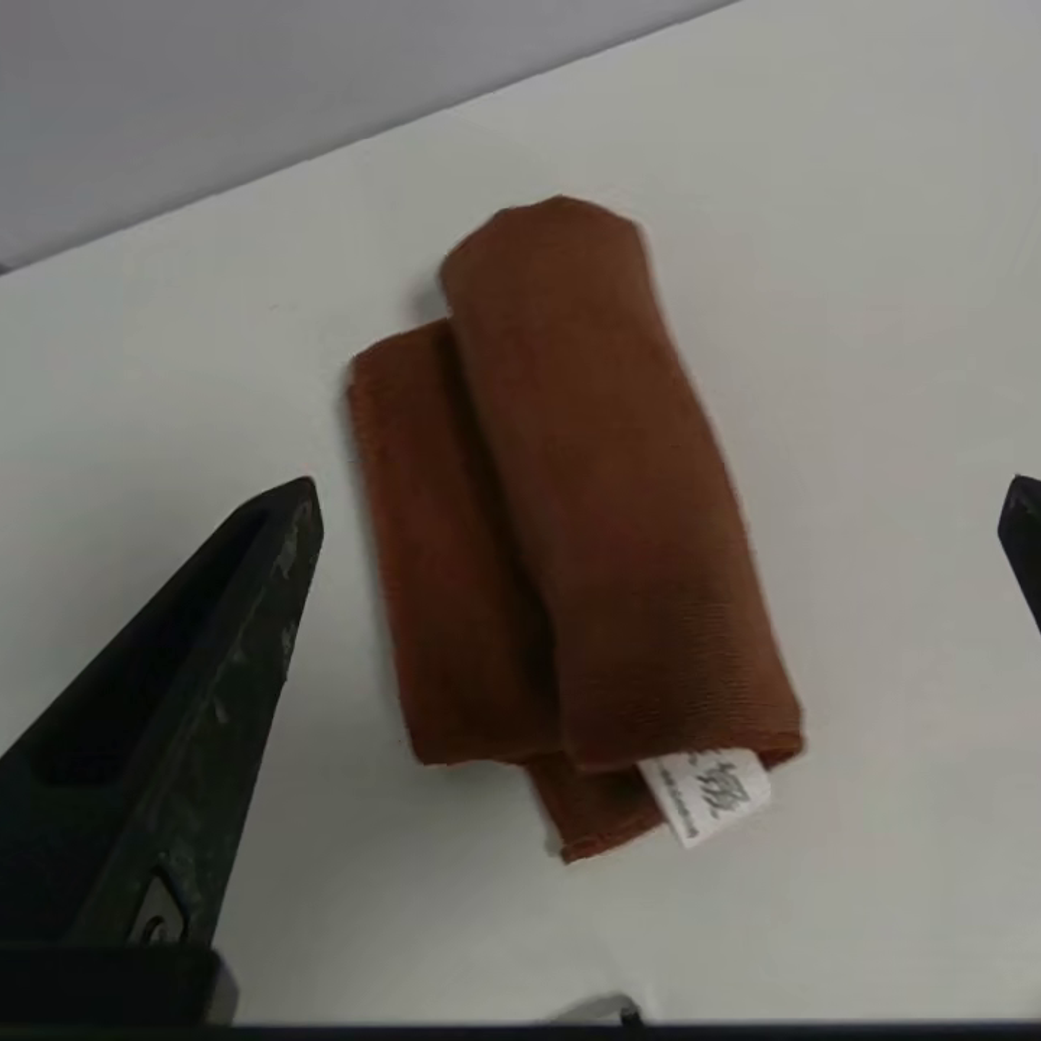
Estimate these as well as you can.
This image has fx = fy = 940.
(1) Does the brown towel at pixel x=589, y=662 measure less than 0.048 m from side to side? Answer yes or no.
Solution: No.
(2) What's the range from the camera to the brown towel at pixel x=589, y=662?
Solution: 0.217 m.
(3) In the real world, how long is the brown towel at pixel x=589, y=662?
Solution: 0.168 m.
